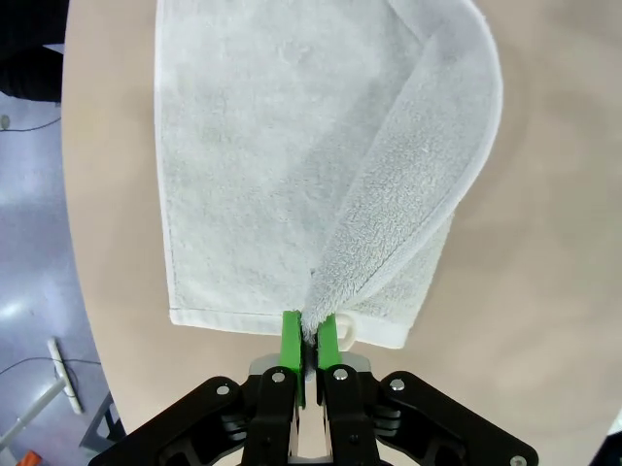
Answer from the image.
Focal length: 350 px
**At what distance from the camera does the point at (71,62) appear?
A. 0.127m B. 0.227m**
B

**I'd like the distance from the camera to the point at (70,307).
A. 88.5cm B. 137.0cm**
B

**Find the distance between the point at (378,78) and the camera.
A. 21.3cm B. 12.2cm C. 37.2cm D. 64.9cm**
A

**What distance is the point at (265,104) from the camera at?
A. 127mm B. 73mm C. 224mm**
C

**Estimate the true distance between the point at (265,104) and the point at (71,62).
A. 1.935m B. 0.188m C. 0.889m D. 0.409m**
B

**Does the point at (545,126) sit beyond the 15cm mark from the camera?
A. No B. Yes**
B

